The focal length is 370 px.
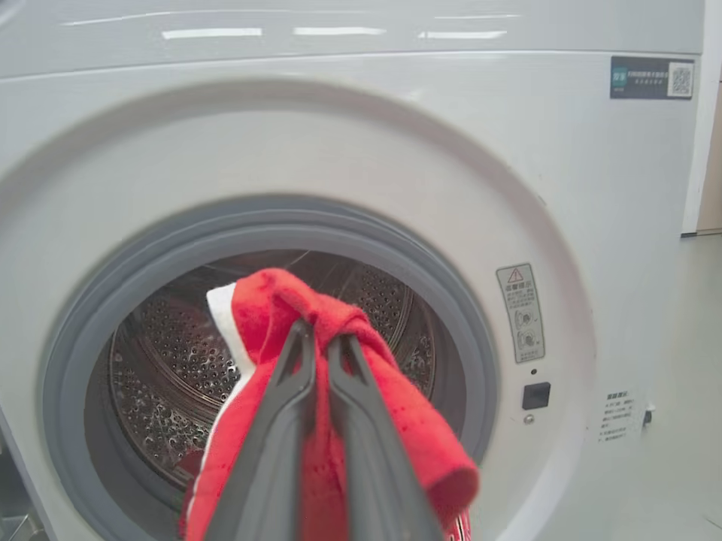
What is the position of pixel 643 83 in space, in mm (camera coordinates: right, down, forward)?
(168, -112, 237)

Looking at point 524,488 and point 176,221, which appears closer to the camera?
point 176,221

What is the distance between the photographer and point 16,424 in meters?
0.203

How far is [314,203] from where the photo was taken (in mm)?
220

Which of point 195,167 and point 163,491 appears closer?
point 195,167

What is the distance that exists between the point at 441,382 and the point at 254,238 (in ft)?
0.565

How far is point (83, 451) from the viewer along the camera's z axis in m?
0.226

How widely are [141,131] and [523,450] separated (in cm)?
34.8

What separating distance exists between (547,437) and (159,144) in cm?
34.1

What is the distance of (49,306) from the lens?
0.638ft

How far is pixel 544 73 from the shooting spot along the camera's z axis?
21.9cm

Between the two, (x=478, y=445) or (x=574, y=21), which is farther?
(x=478, y=445)

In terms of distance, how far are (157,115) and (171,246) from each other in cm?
7.1

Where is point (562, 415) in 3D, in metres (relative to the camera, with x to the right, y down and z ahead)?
(0.154, 0.111, 0.292)

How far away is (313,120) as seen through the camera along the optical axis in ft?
0.679

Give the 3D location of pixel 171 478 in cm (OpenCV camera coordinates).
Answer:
(-15.9, 17.7, 28.2)

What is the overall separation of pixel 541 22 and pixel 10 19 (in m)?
0.261

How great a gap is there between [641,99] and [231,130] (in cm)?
24.6

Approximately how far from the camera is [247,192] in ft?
0.687

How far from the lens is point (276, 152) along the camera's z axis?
8.18 inches

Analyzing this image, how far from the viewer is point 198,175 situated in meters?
0.200
